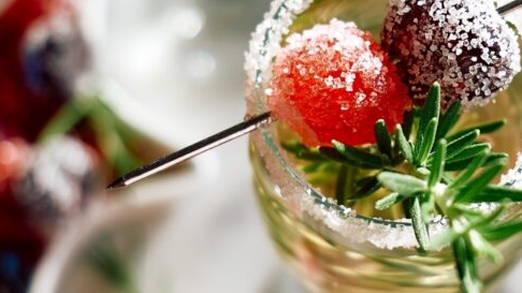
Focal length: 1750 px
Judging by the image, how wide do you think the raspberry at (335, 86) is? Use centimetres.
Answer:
about 2.0 centimetres
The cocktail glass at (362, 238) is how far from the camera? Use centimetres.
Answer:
about 28.0 centimetres
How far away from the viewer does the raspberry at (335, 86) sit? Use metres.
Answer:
about 0.279 metres
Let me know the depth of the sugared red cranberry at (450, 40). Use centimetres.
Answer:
about 27.6 centimetres
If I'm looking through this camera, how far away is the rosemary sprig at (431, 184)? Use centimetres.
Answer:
about 27.4 centimetres
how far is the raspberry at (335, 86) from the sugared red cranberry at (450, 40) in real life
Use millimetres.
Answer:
about 20 millimetres
